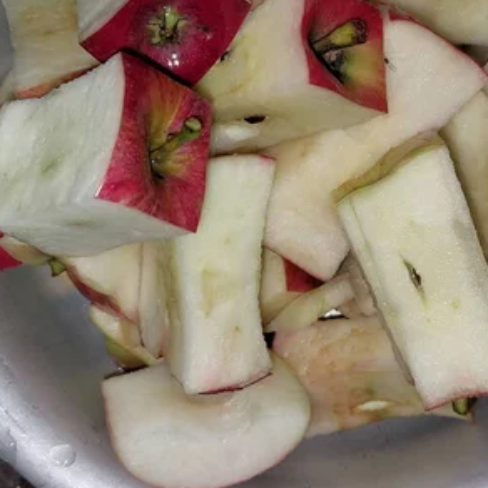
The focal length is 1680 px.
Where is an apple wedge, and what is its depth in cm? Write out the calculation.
Position in the image: (430, 276)
Endpoints: (386, 156), (477, 393)
Size in pixels = √((477 − 386)² + (393 − 156)²) = 254 px
Physical size ≈ 5.9 cm
Depth = focal length × physical size / size in pixels = 1680 × 5.9 / 254 = 39.0 cm
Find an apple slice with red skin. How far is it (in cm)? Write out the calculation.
Position in the image: (221, 281)
Endpoints: (206, 391), (238, 156)
Size in pixels = √((238 − 206)² + (391 − 156)²) = 237 px
Physical size ≈ 5.6 cm
Depth = focal length × physical size / size in pixels = 1680 × 5.6 / 237 = 39.7 cm
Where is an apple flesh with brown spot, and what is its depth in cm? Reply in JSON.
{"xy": [101, 161], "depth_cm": 36.3}
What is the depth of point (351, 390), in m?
0.429
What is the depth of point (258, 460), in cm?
41.8
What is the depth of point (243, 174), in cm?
39.1
